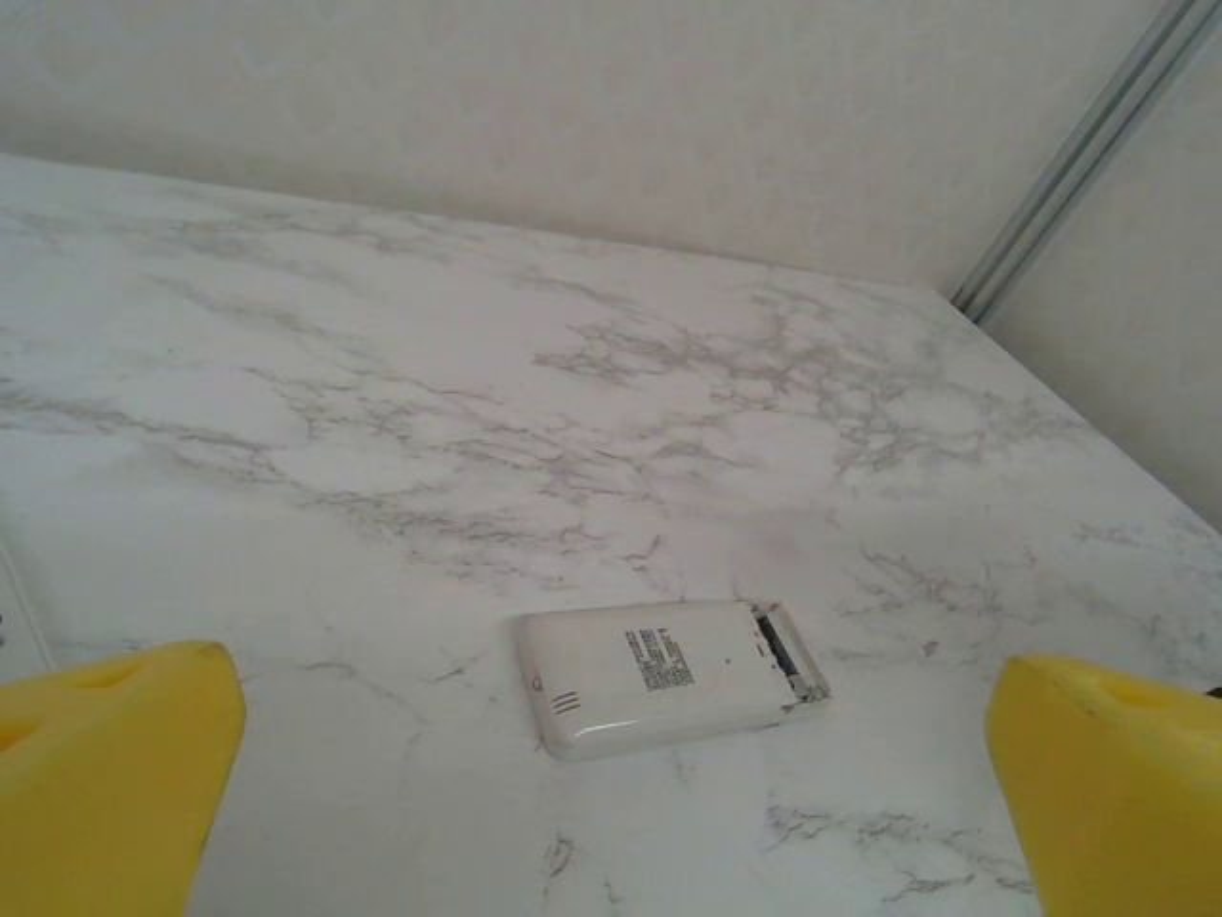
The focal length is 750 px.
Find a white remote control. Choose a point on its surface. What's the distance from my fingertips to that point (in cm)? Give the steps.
Where the fingertips would meet: at (616, 688), depth ≈ 9.5 cm
White remote control: at (659, 675), depth ≈ 27.7 cm
Forward = object depth - fingertip depth = 27.7 - 9.5 = 18.2 cm
Right of the fingertips ≈ 1.8 cm
Down from the fingertips ≈ 5.2 cm
Total distance = √(forward² + right² + down²) = √(18.2² + 1.8² + 5.2²) = 19.0 cm
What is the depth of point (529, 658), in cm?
27.5
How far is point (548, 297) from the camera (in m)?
0.501
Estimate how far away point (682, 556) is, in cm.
35.7
